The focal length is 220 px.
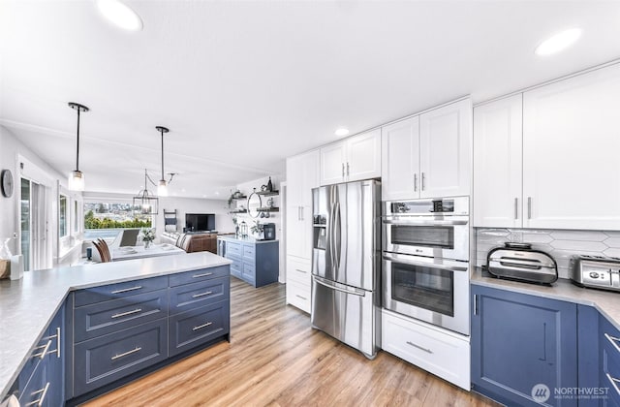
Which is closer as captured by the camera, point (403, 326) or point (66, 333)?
point (66, 333)

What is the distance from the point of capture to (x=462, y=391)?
1.76 meters

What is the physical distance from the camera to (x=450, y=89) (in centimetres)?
168

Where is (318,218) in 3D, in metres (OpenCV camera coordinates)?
(0.10, 0.18, 2.72)

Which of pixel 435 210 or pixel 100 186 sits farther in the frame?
pixel 100 186

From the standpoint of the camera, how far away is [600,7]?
3.35ft

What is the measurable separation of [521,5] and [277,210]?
432 centimetres

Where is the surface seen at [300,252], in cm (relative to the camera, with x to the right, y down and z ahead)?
(-13, 71, 320)

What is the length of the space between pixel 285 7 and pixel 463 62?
1.13 meters

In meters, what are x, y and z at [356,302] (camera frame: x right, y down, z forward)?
(0.47, 1.02, 2.29)

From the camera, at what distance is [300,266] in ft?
10.5

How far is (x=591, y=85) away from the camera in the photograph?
1.50 meters

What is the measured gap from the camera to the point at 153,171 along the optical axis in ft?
15.4

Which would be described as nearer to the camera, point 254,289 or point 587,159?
point 587,159

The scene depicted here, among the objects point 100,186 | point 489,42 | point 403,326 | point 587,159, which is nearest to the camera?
point 489,42

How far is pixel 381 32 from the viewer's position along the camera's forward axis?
114 cm

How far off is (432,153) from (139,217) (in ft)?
35.5

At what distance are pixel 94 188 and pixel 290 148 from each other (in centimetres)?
776

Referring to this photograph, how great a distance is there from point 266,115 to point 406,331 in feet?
7.87

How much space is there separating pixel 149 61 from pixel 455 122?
2.23 meters

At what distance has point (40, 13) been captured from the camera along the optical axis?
1.01 meters

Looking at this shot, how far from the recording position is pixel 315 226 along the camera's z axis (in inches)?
108

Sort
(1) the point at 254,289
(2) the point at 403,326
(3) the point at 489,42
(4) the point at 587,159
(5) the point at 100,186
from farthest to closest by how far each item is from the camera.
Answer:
(5) the point at 100,186 → (1) the point at 254,289 → (2) the point at 403,326 → (4) the point at 587,159 → (3) the point at 489,42
